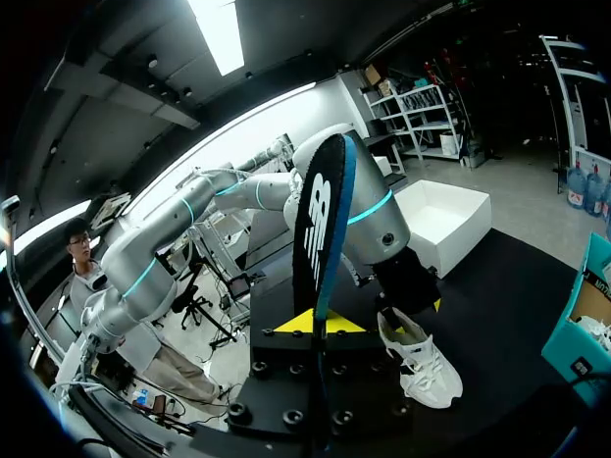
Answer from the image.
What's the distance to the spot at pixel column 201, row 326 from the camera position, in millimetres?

Estimated at 2396 millimetres.

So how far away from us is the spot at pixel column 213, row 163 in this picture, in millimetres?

It's about 4252 millimetres away.

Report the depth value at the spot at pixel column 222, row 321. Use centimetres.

About 227.8 centimetres from the camera.

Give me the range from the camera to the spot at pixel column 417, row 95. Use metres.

Roughly 2.608 metres from the viewpoint.

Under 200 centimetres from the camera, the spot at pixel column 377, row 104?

No.

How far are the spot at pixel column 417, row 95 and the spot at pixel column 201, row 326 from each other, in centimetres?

Around 496.3 centimetres.

